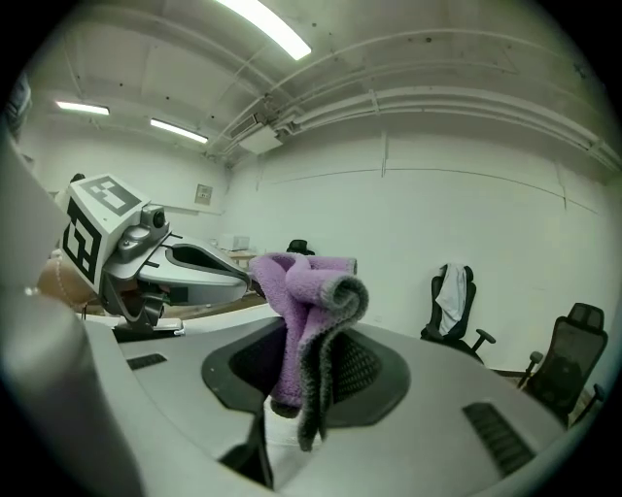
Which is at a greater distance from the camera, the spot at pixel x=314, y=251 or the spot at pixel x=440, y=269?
the spot at pixel x=314, y=251
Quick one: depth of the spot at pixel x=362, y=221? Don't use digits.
one hundred seventy-four centimetres
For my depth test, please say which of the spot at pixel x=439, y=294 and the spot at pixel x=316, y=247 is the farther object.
the spot at pixel x=316, y=247
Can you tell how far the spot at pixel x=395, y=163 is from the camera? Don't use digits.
one hundred fifty centimetres
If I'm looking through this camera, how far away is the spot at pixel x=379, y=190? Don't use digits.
one hundred sixty-three centimetres
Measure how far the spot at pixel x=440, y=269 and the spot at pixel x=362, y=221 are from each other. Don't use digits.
one hundred one centimetres
